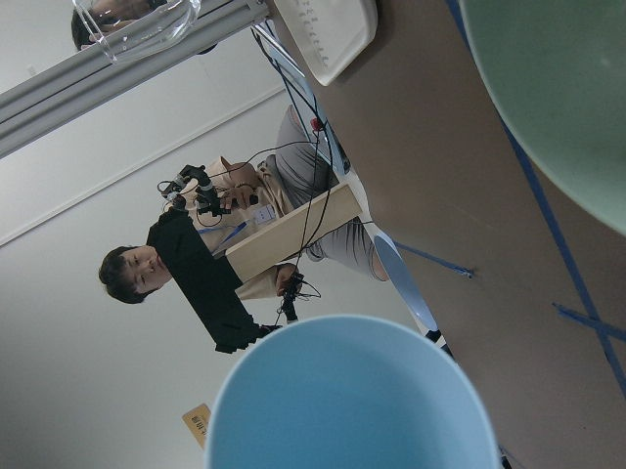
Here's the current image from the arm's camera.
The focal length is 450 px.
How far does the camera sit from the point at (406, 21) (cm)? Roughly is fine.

33 centimetres

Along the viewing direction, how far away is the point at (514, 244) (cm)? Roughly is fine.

35 centimetres

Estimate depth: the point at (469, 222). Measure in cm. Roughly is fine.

40 centimetres

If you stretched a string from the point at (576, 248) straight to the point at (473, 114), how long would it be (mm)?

109 millimetres

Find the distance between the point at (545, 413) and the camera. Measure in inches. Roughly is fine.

19 inches

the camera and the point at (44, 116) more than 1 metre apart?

no

